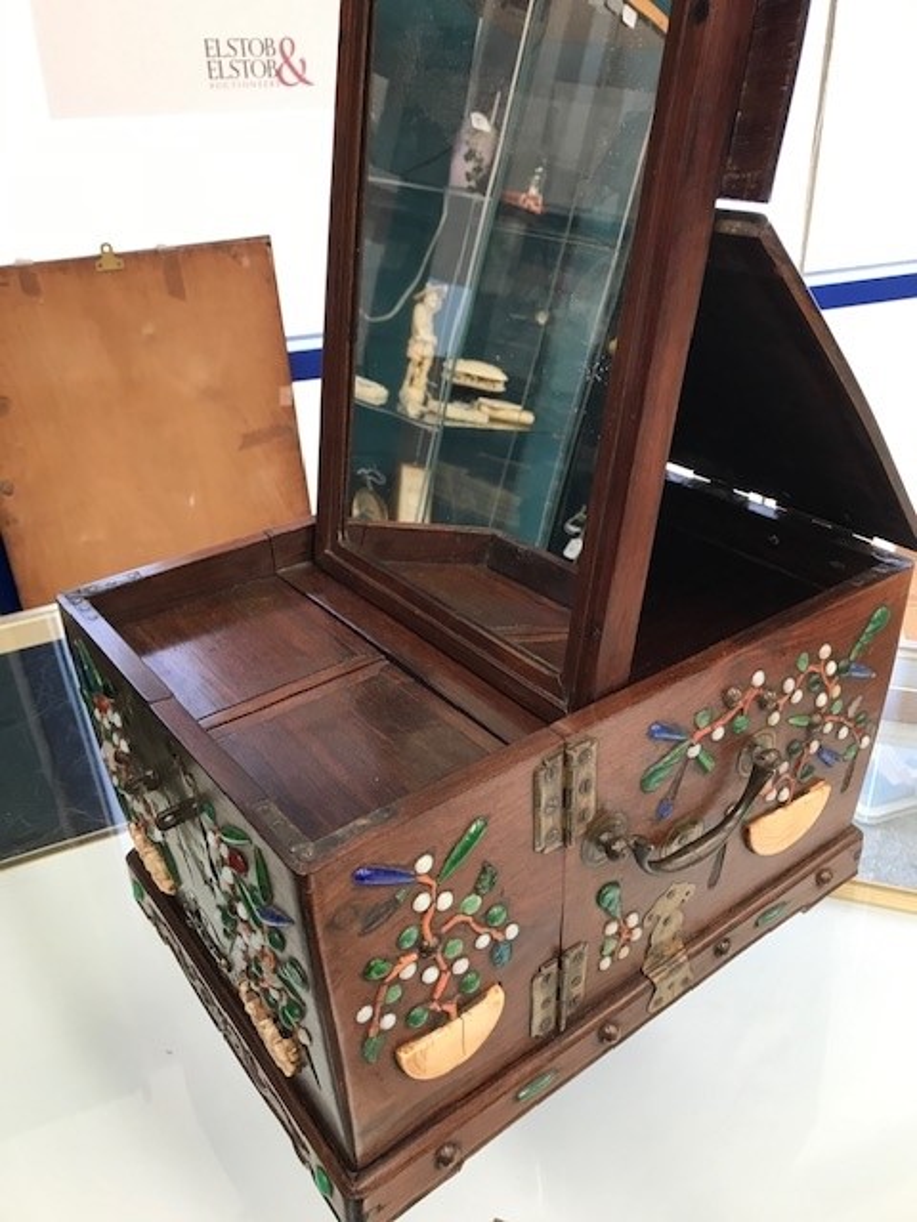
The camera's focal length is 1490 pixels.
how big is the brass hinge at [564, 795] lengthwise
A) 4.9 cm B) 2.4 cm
A
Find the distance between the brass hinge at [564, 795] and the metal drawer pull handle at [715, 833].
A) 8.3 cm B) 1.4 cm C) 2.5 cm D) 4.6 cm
A
